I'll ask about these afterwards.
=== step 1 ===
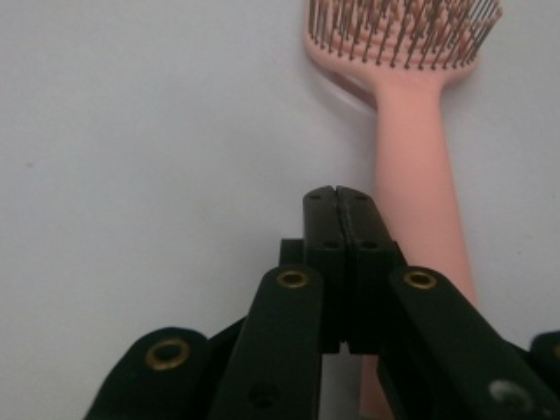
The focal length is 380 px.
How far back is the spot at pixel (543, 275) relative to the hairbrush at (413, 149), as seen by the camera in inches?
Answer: 0.8 in.
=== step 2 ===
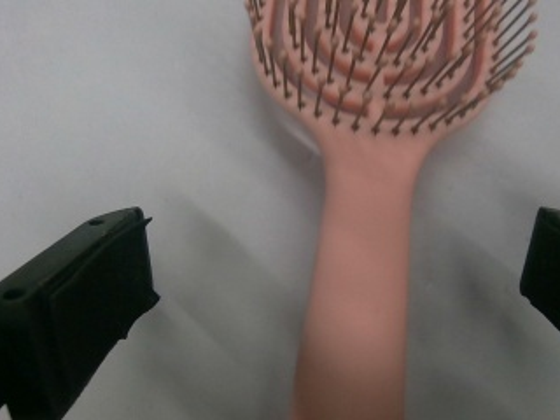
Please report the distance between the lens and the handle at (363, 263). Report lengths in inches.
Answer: 3.3 in.
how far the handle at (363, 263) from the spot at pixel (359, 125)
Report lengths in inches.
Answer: 1.3 in.
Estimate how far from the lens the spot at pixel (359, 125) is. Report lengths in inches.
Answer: 3.4 in.
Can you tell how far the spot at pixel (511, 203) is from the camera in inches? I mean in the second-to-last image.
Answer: 5.1 in.
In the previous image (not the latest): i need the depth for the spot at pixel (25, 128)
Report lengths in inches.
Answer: 5.6 in.
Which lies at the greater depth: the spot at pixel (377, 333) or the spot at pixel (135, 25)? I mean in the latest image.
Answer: The spot at pixel (135, 25).
